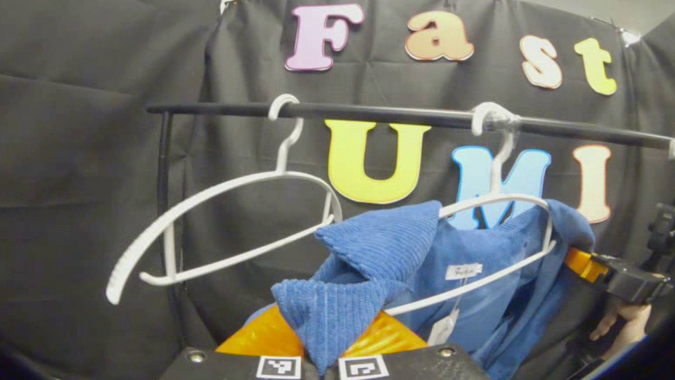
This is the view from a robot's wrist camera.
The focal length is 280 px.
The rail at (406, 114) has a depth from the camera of 0.258 meters.
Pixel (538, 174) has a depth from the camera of 0.715 meters.
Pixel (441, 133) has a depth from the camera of 0.805 meters.
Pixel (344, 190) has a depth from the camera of 0.851 meters.
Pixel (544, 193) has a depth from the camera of 0.729 meters.
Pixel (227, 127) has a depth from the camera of 0.915 meters.
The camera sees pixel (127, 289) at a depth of 0.735 meters.
